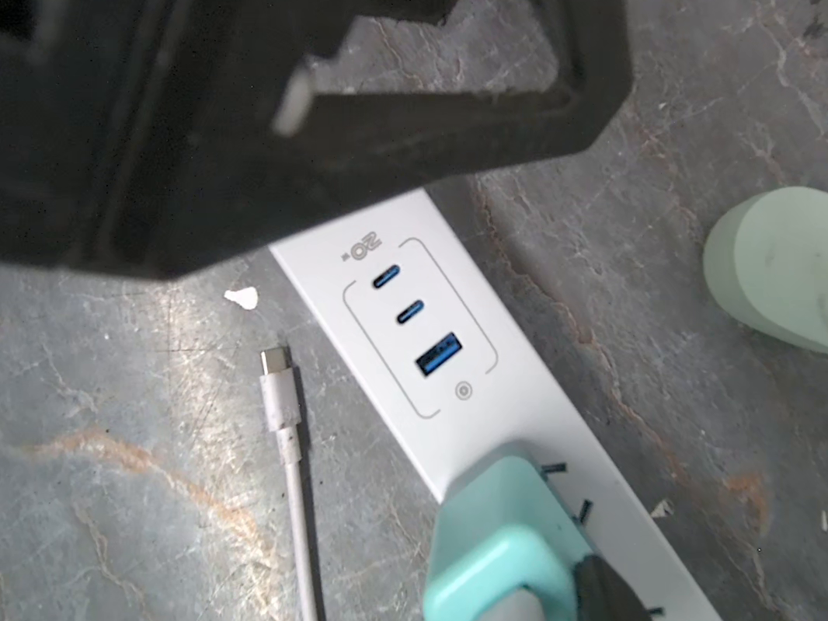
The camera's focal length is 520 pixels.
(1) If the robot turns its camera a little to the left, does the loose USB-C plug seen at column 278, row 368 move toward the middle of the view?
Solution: yes
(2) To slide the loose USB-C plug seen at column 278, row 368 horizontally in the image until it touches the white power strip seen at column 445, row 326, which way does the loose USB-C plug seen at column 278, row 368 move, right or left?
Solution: right
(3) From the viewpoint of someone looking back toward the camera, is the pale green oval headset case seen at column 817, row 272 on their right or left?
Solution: left
